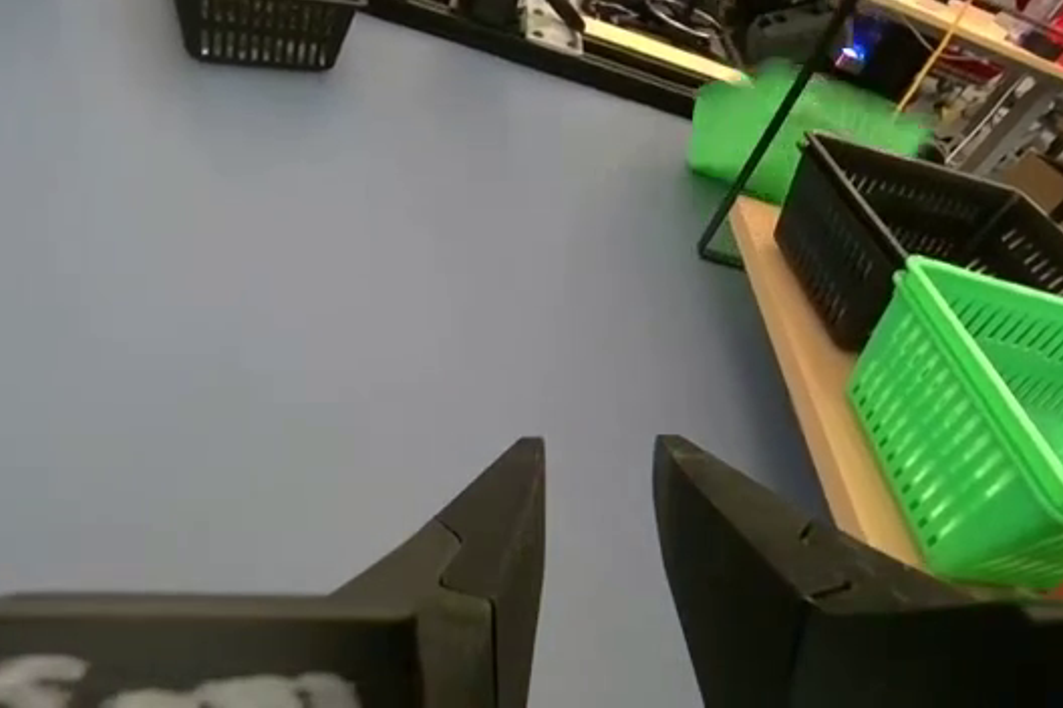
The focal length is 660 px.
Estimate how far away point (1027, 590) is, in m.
0.22
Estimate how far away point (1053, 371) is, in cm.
30.1
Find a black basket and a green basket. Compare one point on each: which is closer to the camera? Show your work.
Black basket: at (260, 25), depth ≈ 38.7 cm
Green basket: at (1029, 439), depth ≈ 18.9 cm
Comparison: 18.9 < 38.7
Answer: green basket
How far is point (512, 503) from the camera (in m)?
0.08
